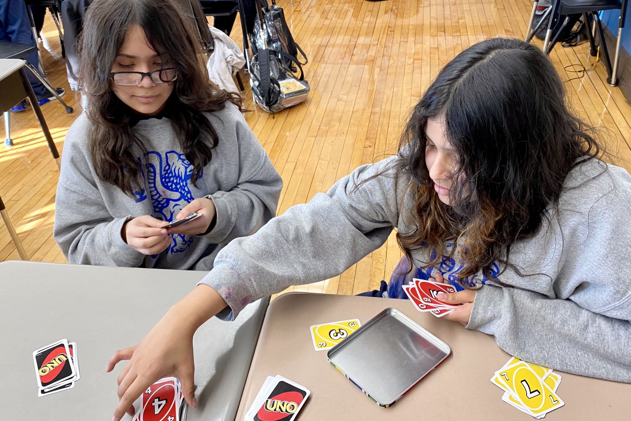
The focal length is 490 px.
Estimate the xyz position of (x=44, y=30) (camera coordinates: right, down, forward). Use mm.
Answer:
(-2905, -1934, 5242)

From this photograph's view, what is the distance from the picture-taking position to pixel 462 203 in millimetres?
842

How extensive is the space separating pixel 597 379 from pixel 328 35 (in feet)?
14.0

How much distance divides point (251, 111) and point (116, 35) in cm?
235

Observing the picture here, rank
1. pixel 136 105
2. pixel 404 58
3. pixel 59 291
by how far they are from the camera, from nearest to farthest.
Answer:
pixel 59 291 < pixel 136 105 < pixel 404 58

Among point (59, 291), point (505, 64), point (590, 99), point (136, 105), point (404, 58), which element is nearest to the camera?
point (505, 64)

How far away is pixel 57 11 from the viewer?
170 inches

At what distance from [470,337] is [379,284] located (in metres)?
1.22

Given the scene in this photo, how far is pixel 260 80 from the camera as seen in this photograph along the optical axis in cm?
328

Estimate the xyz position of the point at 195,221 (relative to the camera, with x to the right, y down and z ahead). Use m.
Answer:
(-0.29, 0.03, 1.18)

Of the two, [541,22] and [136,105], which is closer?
[136,105]

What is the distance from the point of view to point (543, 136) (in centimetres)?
75

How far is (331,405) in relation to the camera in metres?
0.74

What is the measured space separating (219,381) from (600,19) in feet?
14.0

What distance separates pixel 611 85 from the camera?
3.37 m

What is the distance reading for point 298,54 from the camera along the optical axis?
4228 millimetres

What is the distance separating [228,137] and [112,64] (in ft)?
1.11

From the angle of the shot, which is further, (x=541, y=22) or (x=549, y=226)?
(x=541, y=22)

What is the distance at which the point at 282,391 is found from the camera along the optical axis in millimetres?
754

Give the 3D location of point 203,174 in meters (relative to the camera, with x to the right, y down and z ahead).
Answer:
(-0.30, -0.10, 1.31)

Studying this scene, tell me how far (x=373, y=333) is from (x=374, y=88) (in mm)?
2984

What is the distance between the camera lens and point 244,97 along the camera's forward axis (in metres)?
3.49
